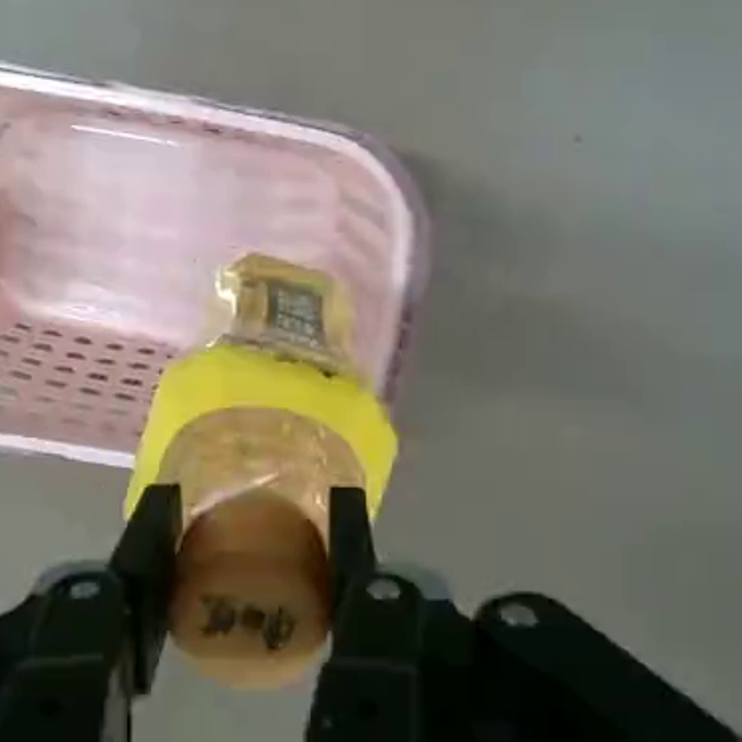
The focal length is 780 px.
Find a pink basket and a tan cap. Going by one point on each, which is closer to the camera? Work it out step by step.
Pink basket: at (30, 229), depth ≈ 55.0 cm
Tan cap: at (251, 567), depth ≈ 13.6 cm
Depths: 13.6 < 55.0
Closer to the camera: tan cap
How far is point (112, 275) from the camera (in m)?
0.559
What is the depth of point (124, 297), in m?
0.562
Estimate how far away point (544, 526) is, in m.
0.617
